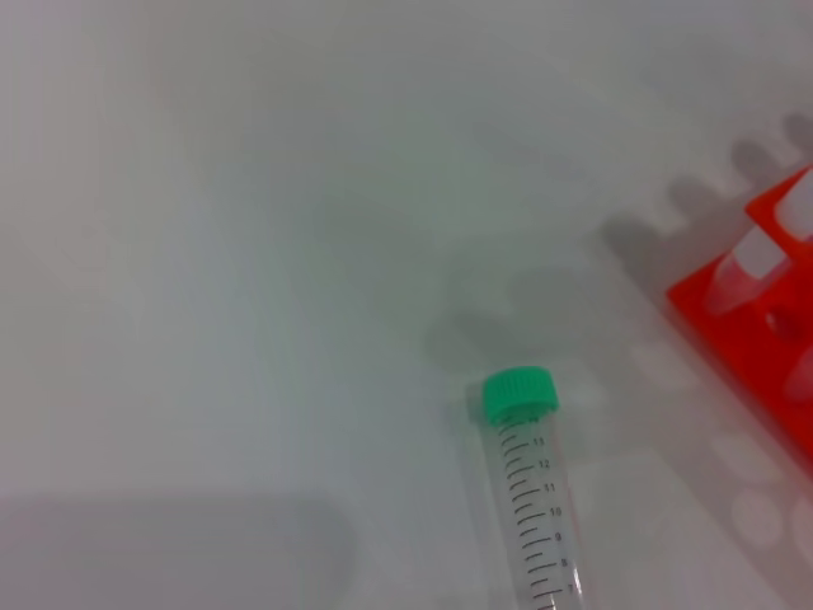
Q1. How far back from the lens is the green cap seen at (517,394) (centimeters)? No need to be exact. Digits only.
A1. 21

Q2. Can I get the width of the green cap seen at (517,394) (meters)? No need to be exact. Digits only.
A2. 0.02

